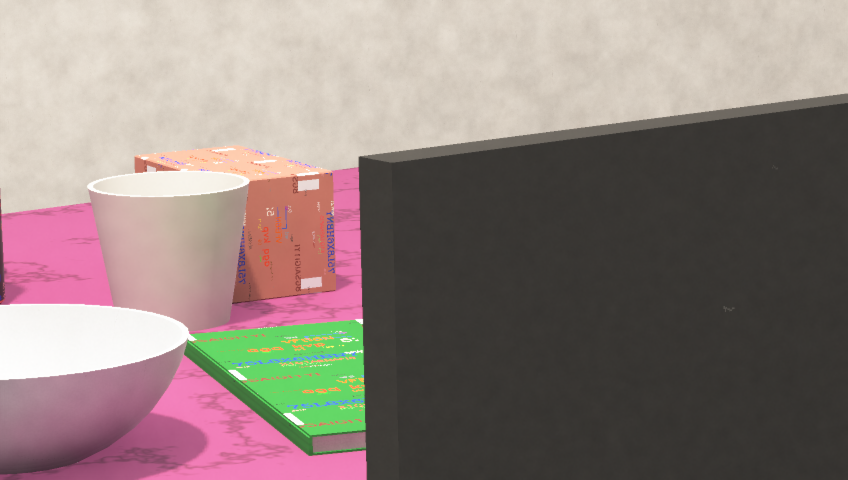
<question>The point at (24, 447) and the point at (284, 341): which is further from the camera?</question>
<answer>point at (284, 341)</answer>
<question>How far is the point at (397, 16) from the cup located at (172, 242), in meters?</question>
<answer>3.15</answer>
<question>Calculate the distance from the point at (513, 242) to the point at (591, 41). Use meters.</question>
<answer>3.95</answer>
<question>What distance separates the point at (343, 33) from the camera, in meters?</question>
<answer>4.83</answer>
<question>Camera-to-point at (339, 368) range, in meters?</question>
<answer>1.61</answer>
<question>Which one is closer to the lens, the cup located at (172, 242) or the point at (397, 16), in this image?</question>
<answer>cup located at (172, 242)</answer>
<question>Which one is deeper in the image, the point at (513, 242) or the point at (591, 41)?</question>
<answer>point at (591, 41)</answer>
